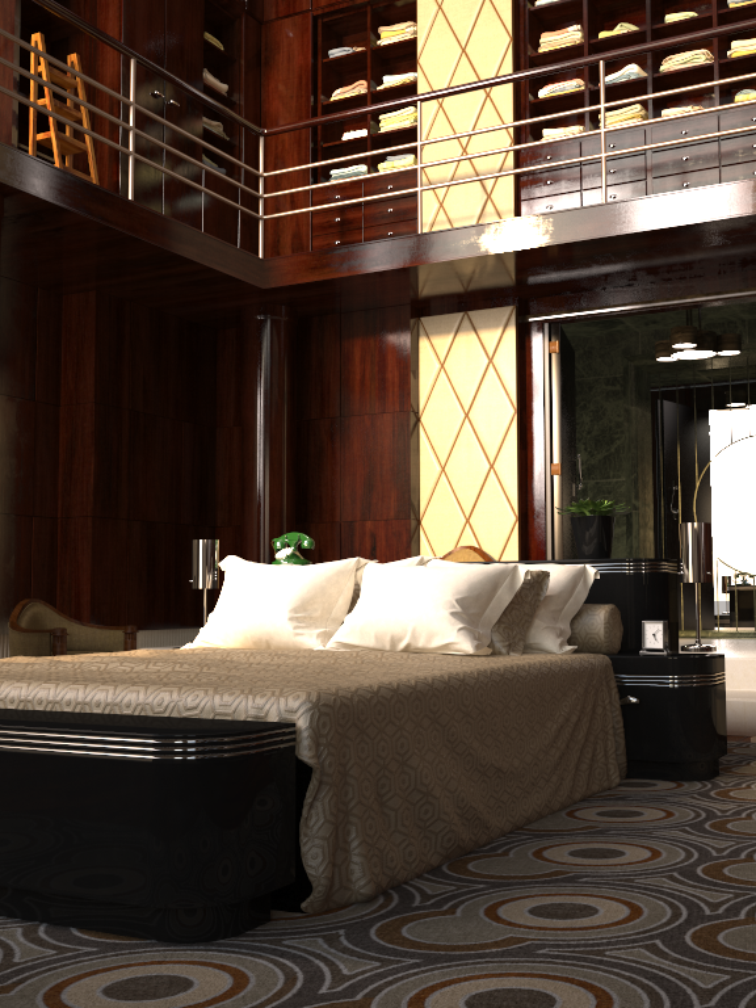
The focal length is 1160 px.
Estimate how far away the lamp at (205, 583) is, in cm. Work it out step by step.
Edge pixels: (205, 538), (205, 625)
True size ≈ 32.2 cm
Size in the image = 625 − 538 = 87 px
Depth = focal length × true size ÷ size in the image = 1160 × 32.2 ÷ 87 = 429.3 cm
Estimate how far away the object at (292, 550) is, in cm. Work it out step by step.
Edge pixels: (272, 545), (314, 545)
True size ≈ 16.0 cm
Size in the image = 314 − 272 = 42 px
Depth = focal length × true size ÷ size in the image = 1160 × 16.0 ÷ 42 = 441.9 cm
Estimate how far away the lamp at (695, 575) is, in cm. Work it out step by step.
Edge pixels: (695, 521), (699, 652)
True size ≈ 39.7 cm
Size in the image = √((699 − 695)² + (652 − 521)²) = 131 px
Depth = focal length × true size ÷ size in the image = 1160 × 39.7 ÷ 131 = 351.5 cm
